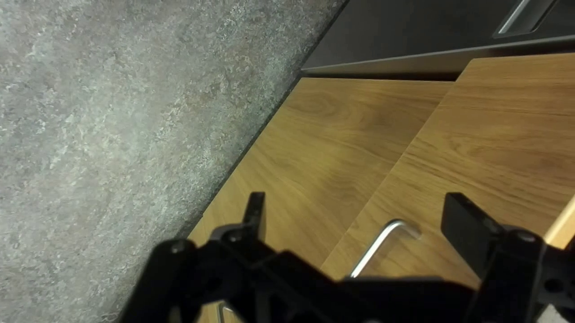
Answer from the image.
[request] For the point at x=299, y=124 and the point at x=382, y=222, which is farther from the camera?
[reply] point at x=299, y=124
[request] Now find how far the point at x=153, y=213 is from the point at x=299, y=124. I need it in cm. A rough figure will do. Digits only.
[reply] 55
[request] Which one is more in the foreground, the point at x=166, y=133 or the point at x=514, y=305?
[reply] point at x=514, y=305
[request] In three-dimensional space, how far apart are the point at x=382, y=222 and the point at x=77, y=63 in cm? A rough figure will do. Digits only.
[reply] 87
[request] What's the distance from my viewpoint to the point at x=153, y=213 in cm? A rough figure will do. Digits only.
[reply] 97
